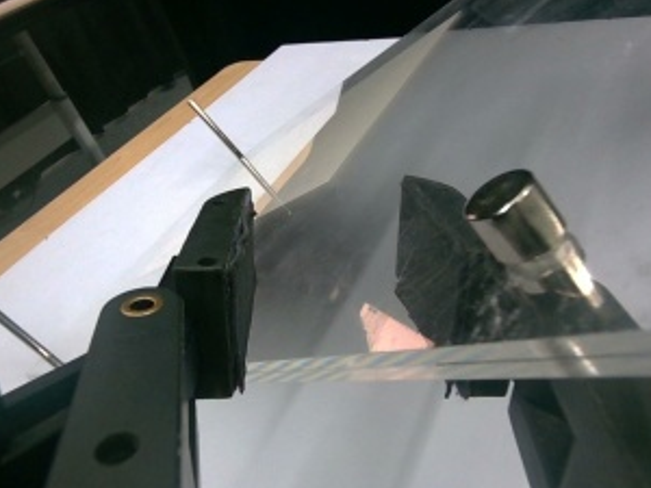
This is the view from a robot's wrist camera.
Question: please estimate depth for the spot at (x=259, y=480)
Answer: 0.203 meters

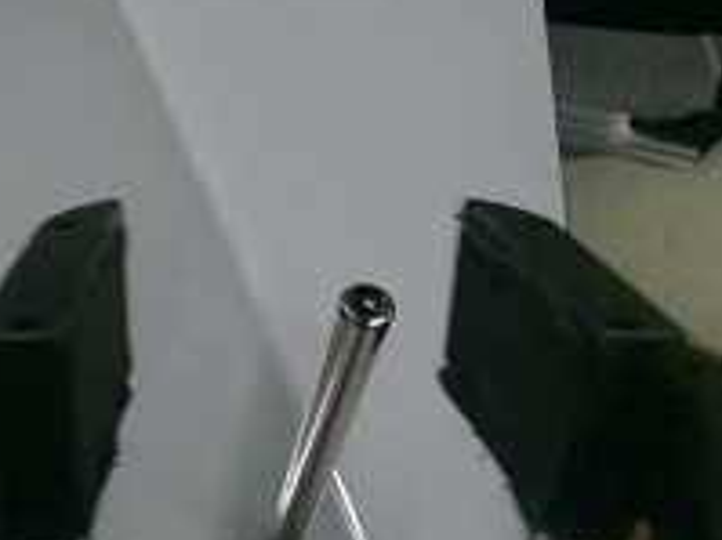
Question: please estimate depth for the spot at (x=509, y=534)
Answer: 0.145 meters

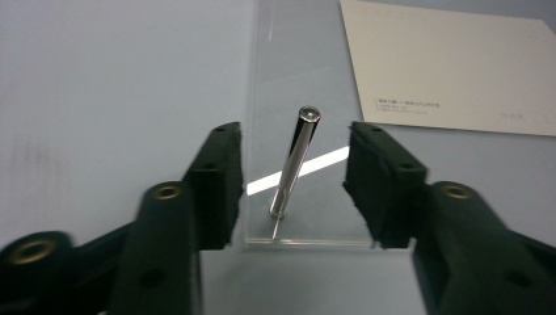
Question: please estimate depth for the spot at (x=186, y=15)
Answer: 0.230 meters

